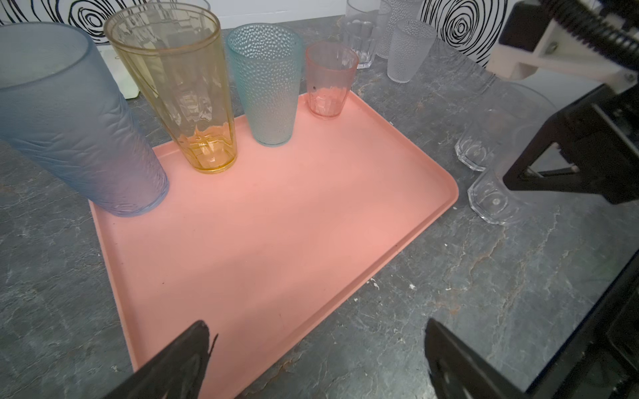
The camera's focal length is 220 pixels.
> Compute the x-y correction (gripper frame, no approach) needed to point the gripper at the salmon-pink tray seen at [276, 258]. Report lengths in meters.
0.040 m left, 0.066 m down
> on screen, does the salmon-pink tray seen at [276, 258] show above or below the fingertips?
above
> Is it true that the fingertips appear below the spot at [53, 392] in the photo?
no
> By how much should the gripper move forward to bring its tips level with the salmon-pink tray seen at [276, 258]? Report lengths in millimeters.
124 mm
